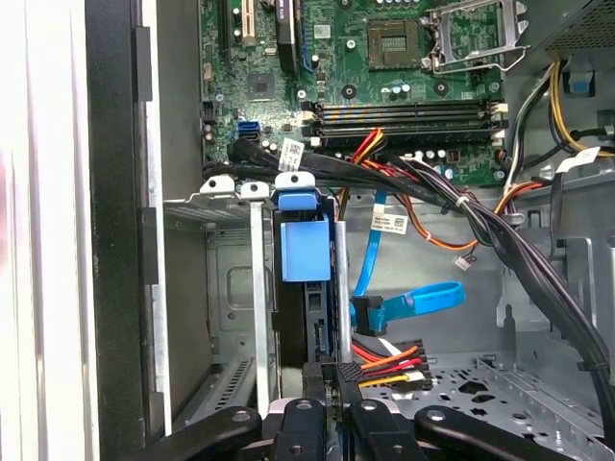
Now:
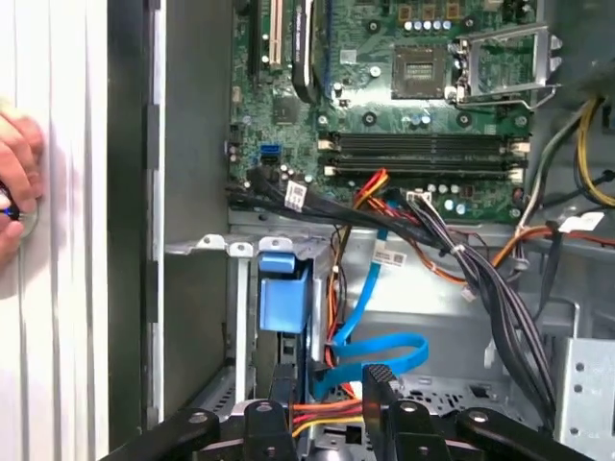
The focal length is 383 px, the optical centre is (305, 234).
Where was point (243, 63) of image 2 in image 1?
[212, 41]
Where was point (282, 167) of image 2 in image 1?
[264, 143]
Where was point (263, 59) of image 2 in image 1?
[235, 33]
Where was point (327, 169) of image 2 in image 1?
[313, 140]
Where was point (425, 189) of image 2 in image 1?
[414, 154]
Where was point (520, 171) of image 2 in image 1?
[502, 131]
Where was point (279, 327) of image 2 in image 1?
[303, 277]
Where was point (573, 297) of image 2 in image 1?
[580, 234]
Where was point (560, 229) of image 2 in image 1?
[558, 171]
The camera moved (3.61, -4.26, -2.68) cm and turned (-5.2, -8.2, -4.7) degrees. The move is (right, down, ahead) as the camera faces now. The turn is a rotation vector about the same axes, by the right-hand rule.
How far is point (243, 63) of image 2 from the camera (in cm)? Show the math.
Match in image 1: (212, 41)
Lens distortion: small
With the camera's turn undone = (212, 41) rotated by (5.2, 8.2, 4.7) degrees = (283, -5)
Shift in y = -5 - 63 = -68 px
Pixels from centre = -5 - 234 = -239 px
Depth = (focal length · move down - pixels from centre · move ahead) / shift = (383 · (-4.26) - (-239) · (-2.68)) / (-68) = (-1631.58 - 640.52) / (-68) = -2272.1 / (-68) = 33.4 cm
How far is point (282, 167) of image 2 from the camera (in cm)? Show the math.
Match in image 1: (264, 143)
Lens distortion: small
With the camera's turn undone = (264, 143) rotated by (5.2, 8.2, 4.7) degrees = (328, 105)
Shift in y = 105 - 167 = -62 px
Pixels from centre = 105 - 234 = -129 px
Depth = (focal length · move down - pixels from centre · move ahead) / shift = (383 · (-4.26) - (-129) · (-2.68)) / (-62) = (-1631.58 - 345.72) / (-62) = -1977.3 / (-62) = 31.9 cm
